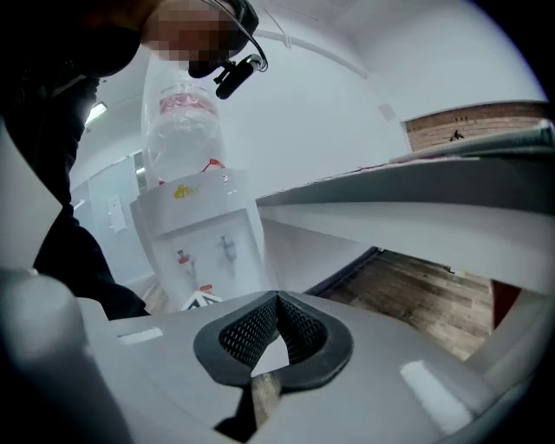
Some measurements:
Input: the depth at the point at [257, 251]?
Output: Its depth is about 331 mm.
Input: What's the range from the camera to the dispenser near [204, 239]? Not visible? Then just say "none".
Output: I'd estimate 279 mm.
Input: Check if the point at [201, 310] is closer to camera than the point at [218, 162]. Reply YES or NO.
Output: YES
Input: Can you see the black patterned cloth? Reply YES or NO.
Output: NO
